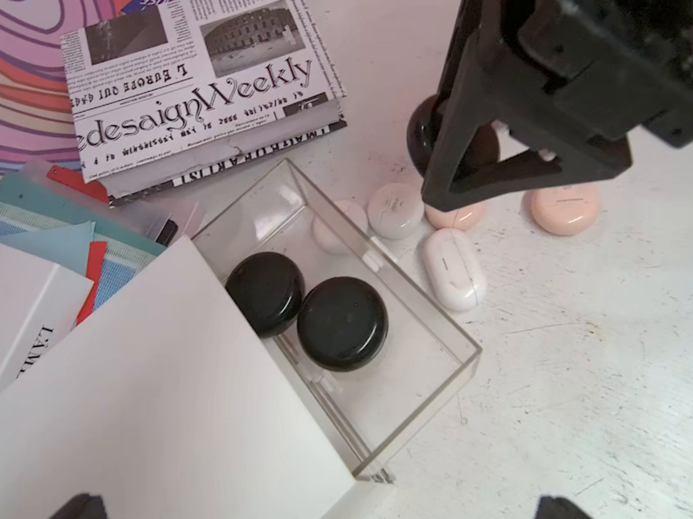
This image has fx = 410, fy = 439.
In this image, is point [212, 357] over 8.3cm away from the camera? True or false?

true

